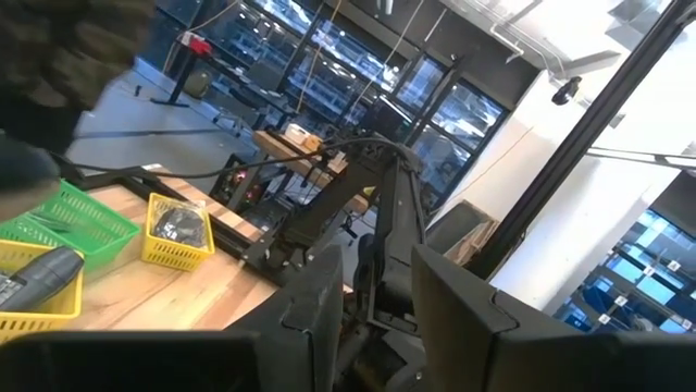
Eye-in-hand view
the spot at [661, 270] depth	383 centimeters
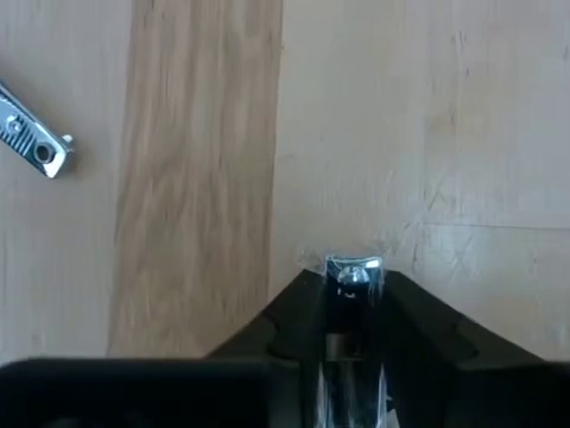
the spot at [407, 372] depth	8 centimeters
